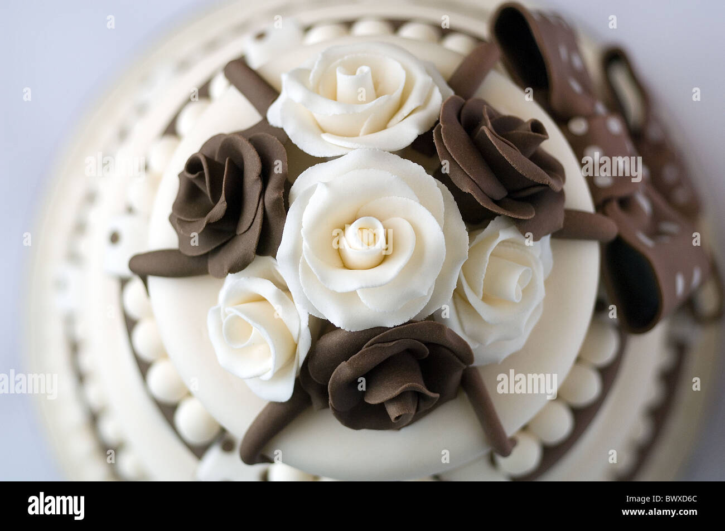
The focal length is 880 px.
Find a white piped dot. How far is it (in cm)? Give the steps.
Location: (521, 456)
Edge pixels: (504, 472), (538, 439)
Span in the image = √((538 - 504)² + (472 - 439)²) = 47 px
Real span ≈ 1.4 cm
Depth = focal length · real span / span in the image = 880 · 1.4 / 47 = 26.2 cm
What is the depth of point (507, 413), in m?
0.242
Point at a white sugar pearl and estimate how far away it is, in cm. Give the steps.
Location: (195, 422)
Edge pixels: (180, 403), (209, 441)
Span in the image = √((209 - 180)² + (441 - 403)²) = 48 px
Real span ≈ 1.5 cm
Depth = focal length · real span / span in the image = 880 · 1.5 / 48 = 27.5 cm
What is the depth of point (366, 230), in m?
0.192
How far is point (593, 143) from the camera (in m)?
0.263
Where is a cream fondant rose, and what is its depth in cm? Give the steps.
Location: (371, 240)
Edge pixels: (283, 233), (467, 251)
Span in the image = √((467 - 283)² + (251 - 233)²) = 185 px
Real span ≈ 4.1 cm
Depth = focal length · real span / span in the image = 880 · 4.1 / 185 = 19.5 cm
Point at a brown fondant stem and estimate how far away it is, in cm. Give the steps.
Location: (486, 412)
Edge pixels: (465, 369), (506, 455)
Span in the image = √((506 - 465)² + (455 - 369)²) = 95 px
Real span ≈ 2.5 cm
Depth = focal length · real span / span in the image = 880 · 2.5 / 95 = 23.2 cm
